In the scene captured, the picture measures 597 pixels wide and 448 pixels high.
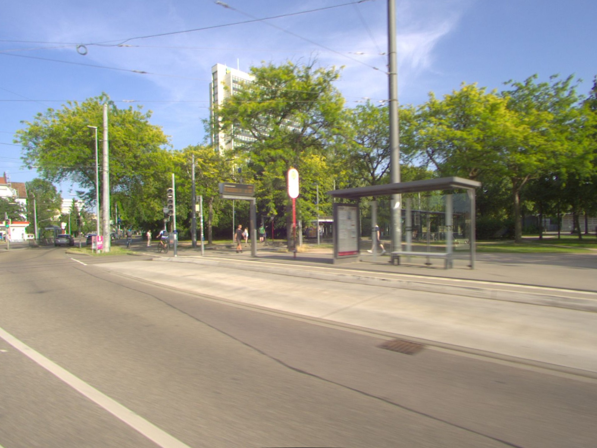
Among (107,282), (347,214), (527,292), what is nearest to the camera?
(527,292)

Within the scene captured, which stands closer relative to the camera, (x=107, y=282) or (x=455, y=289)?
(x=455, y=289)

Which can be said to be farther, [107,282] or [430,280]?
[107,282]

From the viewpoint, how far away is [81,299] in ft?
27.1

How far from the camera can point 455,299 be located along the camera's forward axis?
23.8 ft

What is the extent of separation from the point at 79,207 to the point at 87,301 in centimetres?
4964

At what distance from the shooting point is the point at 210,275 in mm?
11955

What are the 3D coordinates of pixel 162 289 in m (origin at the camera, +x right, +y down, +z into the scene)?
(-3.64, 1.68, 9.83)

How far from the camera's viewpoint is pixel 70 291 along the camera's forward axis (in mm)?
9527

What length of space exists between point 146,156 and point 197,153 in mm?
5264

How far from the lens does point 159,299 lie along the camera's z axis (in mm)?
8429

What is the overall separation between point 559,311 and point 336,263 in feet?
23.7

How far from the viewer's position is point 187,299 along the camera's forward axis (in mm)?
8290

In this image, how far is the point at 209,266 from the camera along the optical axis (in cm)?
1420

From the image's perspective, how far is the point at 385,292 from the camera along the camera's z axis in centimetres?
819

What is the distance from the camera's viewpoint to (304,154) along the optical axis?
2087 centimetres

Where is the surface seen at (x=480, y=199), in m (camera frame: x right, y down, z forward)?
(22.93, -2.95, 46.13)

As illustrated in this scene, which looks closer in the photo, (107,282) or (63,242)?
(107,282)

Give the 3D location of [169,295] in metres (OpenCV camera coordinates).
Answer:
(-3.11, 1.66, 8.85)

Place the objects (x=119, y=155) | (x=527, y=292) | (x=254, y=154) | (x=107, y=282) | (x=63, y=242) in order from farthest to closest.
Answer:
1. (x=63, y=242)
2. (x=119, y=155)
3. (x=254, y=154)
4. (x=107, y=282)
5. (x=527, y=292)

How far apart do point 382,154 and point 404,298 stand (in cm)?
2328

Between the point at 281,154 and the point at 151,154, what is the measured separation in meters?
16.4

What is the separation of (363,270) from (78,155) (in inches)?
1069
